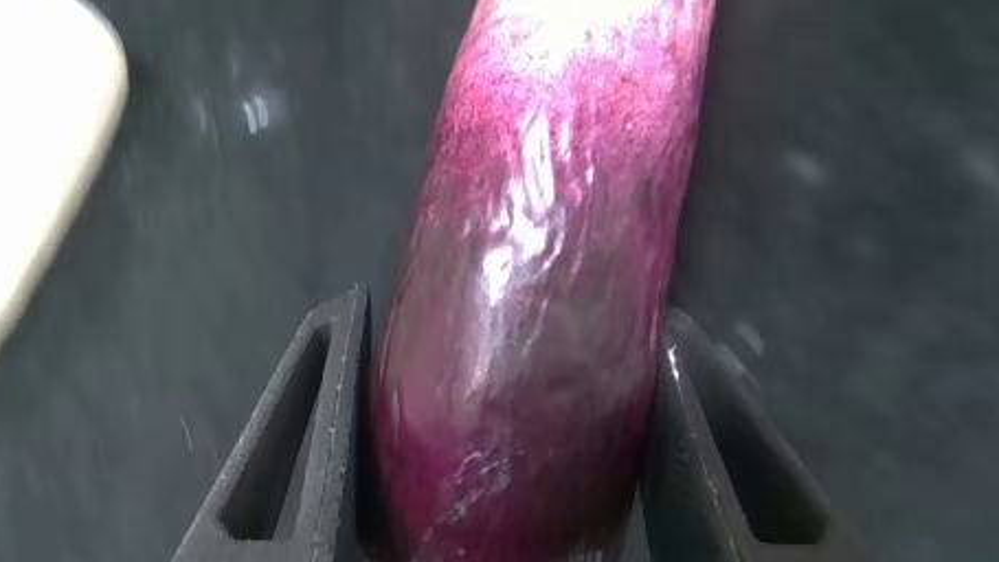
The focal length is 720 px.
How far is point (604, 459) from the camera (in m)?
0.116
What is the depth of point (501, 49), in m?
0.111
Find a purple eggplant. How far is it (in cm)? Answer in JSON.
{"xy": [554, 277], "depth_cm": 10.9}
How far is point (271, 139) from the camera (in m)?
0.134
